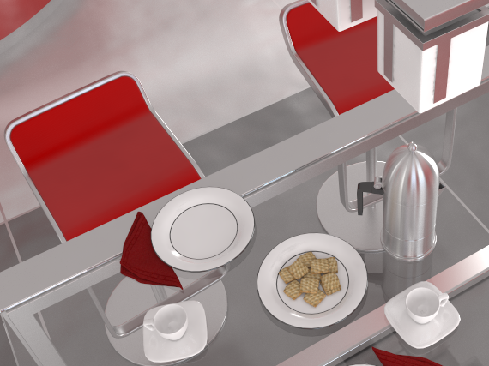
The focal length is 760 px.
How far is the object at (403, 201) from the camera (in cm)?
143.5
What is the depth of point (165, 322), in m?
1.377
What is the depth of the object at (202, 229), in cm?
158.0
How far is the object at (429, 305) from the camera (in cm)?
139.6
